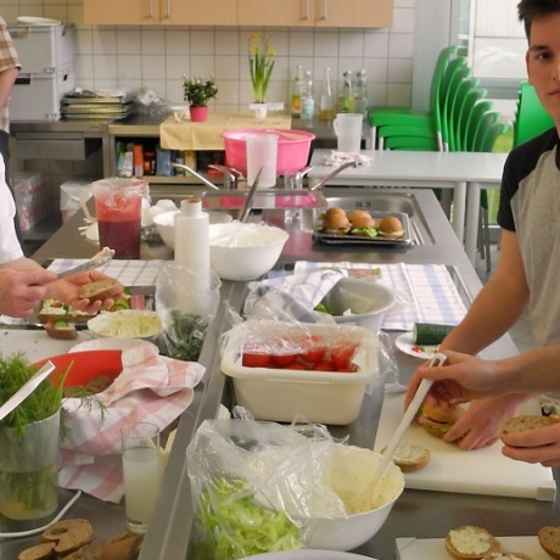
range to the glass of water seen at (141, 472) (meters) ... 1.751
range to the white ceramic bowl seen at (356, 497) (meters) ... 1.742
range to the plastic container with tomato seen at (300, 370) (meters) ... 1.985
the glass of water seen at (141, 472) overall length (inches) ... 5.2
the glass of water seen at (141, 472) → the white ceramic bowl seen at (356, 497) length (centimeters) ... 25.3
